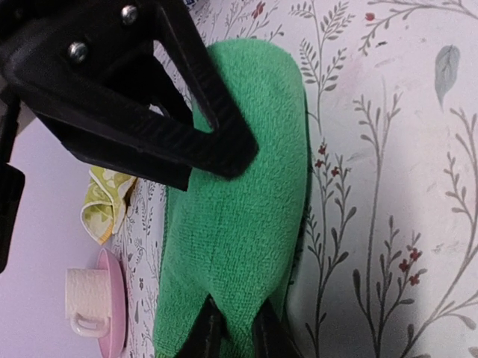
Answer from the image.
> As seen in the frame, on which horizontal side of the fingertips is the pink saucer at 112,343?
left
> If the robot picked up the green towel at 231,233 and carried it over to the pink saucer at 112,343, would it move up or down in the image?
down
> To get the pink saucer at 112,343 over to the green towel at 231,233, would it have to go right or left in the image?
right
